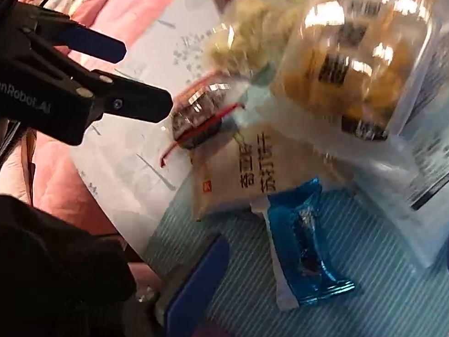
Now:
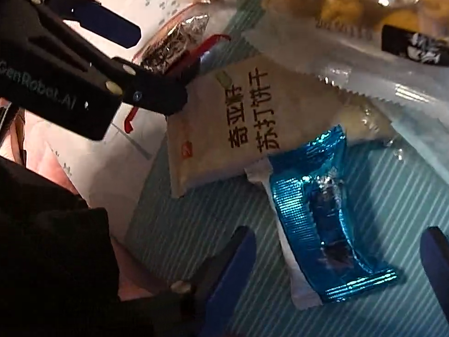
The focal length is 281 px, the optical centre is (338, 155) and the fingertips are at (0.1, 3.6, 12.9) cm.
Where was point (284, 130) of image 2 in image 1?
[280, 178]
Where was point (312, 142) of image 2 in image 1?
[298, 186]
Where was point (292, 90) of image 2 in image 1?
[287, 150]
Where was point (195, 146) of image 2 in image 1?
[214, 184]
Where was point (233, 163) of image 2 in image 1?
[242, 198]
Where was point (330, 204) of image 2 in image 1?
[308, 230]
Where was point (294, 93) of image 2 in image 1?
[288, 152]
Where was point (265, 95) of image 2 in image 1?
[268, 152]
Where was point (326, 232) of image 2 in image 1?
[303, 249]
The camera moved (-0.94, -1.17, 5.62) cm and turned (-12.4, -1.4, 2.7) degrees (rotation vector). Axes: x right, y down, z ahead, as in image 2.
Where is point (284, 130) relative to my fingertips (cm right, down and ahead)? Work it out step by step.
In image 1: (280, 178)
Lens distortion: small
Corrected for the turn = (280, 178) rotated by (12.4, 1.4, -2.7) degrees = (287, 120)
Parallax in y = 120 - 130 = -10 px
Pixels from centre = 120 - 155 = -35 px
Depth = (focal length * move down - pixels from centre * move ahead) / parallax = (281 * (-1.17) - (-35) * 5.62) / (-10) = (-328.77 - (-196.7)) / (-10) = -132.07 / (-10) = 13.2 cm
Right of the camera = (x - centre x) * depth / focal length = (284 - 338) * 13.2 / 281 = -2.5 cm
Down from the camera = (y - centre y) * depth / focal length = (130 - 155) * 13.2 / 281 = -1.2 cm
Offset = (right, down, depth) - fingertips = (-2.5, -1.2, 13.2) - (0.1, 3.6, 12.9) = (-2.6, -4.8, 0.3) cm
Would the fingertips close on that exact spot? no
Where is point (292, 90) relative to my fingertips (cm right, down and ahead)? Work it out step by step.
In image 1: (287, 150)
Lens distortion: small
Corrected for the turn = (287, 150) rotated by (12.4, 1.4, -2.7) degrees = (291, 90)
Parallax in x = 291 - 292 = -1 px, too small to triangulate
Estimated depth ≈ 13.4 cm
Right of the camera = (x - centre x) * depth / focal length = (292 - 338) * 13.4 / 281 = -2.2 cm
Down from the camera = (y - centre y) * depth / focal length = (90 - 155) * 13.4 / 281 = -3.1 cm
Offset = (right, down, depth) - fingertips = (-2.2, -3.1, 13.4) - (0.1, 3.6, 12.9) = (-2.3, -6.7, 0.5) cm
Would the fingertips close on that exact spot? no
